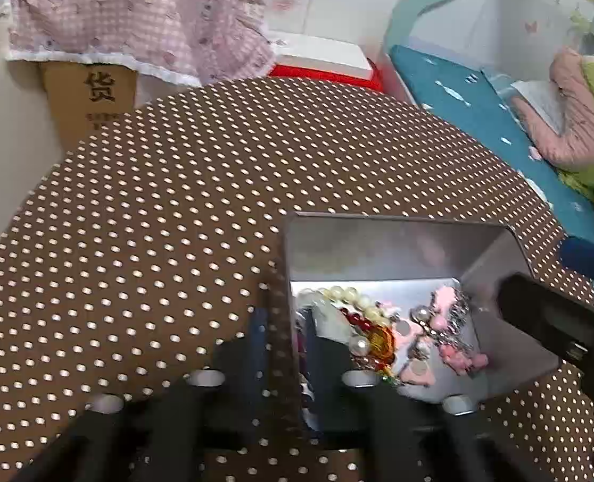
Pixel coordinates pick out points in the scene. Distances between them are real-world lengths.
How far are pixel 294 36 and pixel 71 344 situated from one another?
1.44 metres

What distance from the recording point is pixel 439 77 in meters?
1.15

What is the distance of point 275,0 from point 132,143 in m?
1.30

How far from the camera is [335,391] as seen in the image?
0.08 meters

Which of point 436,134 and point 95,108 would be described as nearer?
point 436,134

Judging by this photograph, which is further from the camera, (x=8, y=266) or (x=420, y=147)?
(x=420, y=147)

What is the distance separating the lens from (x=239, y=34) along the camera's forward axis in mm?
1002

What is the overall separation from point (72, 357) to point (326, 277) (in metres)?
0.16

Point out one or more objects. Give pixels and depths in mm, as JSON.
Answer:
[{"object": "round polka-dot table", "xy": [174, 221], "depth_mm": 210}, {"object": "pink checked cloth", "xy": [132, 18], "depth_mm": 575}, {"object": "silver metal tin", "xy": [393, 244], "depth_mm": 178}]

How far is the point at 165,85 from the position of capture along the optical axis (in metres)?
0.73

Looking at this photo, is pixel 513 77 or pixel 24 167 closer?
pixel 24 167

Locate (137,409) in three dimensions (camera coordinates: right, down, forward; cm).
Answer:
(-4.0, 4.3, 6.7)

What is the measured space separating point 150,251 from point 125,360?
7.3 centimetres

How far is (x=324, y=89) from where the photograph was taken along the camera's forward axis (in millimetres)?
350

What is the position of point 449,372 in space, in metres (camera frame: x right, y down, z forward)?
(0.097, 0.083, 0.179)

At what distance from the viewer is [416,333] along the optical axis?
0.19m

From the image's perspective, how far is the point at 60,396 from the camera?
0.13 metres

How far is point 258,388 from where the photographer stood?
0.266ft
